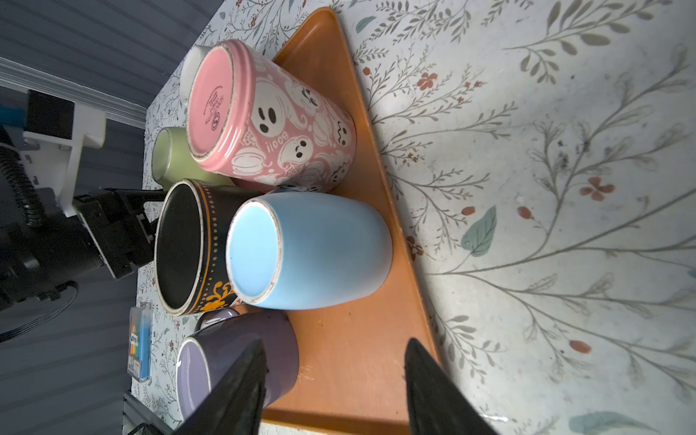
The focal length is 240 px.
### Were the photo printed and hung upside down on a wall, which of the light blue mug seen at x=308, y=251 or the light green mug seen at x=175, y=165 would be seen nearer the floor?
The light green mug.

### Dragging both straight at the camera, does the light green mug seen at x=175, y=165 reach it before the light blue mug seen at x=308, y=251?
No.

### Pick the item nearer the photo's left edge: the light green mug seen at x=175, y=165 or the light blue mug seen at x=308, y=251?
The light green mug.

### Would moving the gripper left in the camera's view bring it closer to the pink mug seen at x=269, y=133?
Yes.

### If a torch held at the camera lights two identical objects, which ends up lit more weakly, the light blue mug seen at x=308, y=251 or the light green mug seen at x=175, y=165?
The light green mug.

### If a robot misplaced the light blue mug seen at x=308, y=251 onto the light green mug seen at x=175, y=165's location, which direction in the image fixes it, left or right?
Right.

